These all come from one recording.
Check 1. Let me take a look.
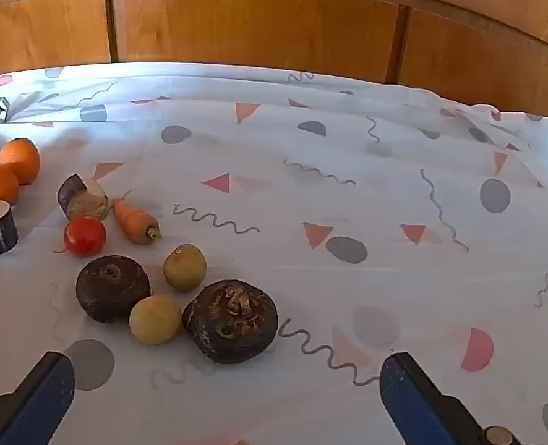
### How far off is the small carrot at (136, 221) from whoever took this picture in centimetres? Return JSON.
{"answer_cm": 23.8}

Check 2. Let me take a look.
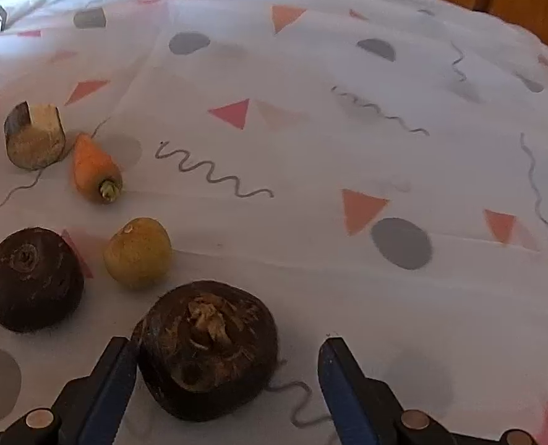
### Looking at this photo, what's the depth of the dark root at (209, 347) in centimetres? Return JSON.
{"answer_cm": 10.6}

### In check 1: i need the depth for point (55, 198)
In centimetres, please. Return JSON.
{"answer_cm": 26.8}

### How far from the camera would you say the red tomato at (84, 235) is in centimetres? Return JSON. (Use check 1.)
{"answer_cm": 21.8}

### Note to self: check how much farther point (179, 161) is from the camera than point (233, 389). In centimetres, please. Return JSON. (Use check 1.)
{"answer_cm": 15.4}

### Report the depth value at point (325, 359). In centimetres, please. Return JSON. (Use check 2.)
{"answer_cm": 10.9}

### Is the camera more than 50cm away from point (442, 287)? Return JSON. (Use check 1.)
{"answer": false}

